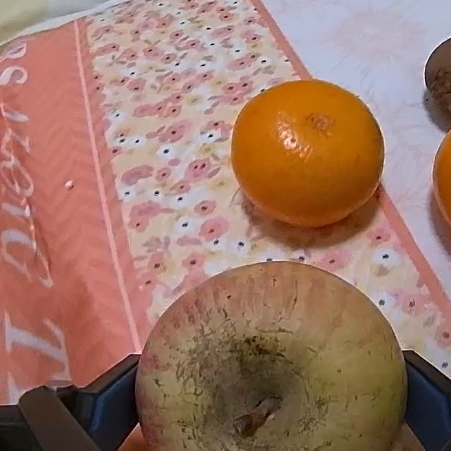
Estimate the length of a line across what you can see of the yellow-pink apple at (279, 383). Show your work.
Physical span ≈ 6.7 cm
Opposite edges: (136, 383), (407, 383)
Span in pixels = 407 - 136 = 271 px
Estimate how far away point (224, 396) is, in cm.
11.5
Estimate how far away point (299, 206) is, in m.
0.185
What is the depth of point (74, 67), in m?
0.278
